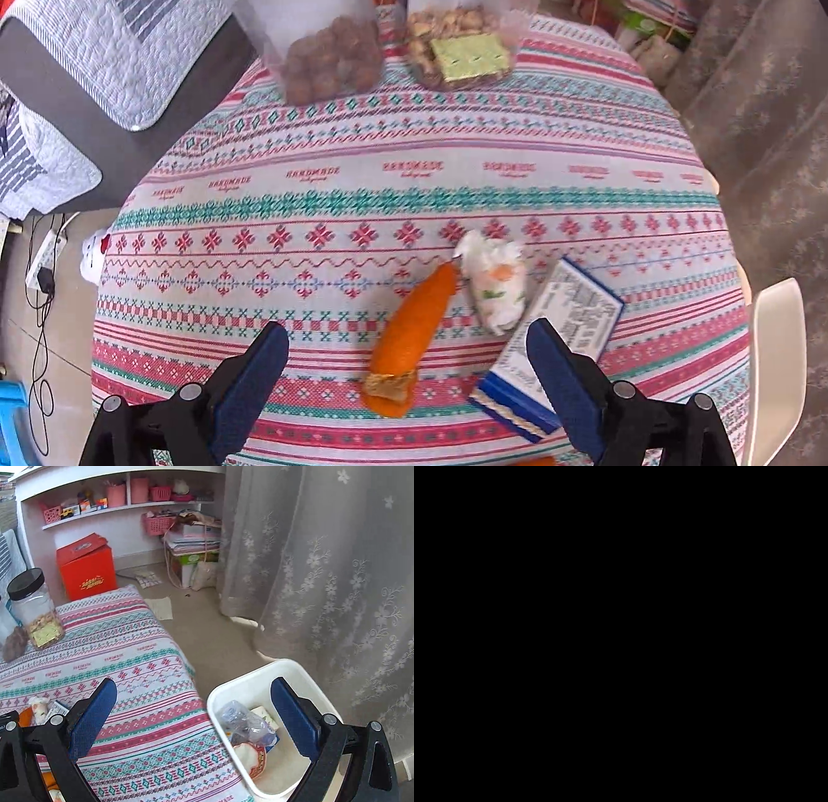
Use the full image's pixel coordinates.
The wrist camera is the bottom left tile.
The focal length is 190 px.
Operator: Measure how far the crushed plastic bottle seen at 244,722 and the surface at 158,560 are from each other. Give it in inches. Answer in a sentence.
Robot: distance from the crushed plastic bottle seen at 244,722 to the surface at 158,560 is roughly 45.5 in
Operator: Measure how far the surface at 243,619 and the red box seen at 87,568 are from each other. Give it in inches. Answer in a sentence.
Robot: distance from the surface at 243,619 to the red box seen at 87,568 is roughly 29.6 in
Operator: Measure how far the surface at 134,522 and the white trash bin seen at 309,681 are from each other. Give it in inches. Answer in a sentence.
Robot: distance from the surface at 134,522 to the white trash bin seen at 309,681 is roughly 46.9 in
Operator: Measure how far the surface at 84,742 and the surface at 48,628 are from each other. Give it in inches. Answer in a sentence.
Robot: distance from the surface at 84,742 to the surface at 48,628 is roughly 16.0 in
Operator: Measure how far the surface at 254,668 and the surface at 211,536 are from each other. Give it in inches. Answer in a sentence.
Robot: distance from the surface at 254,668 to the surface at 211,536 is roughly 25.3 in
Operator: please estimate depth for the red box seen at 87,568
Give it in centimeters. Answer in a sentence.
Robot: From where the picture was taken, the red box seen at 87,568 is about 68.1 cm away.
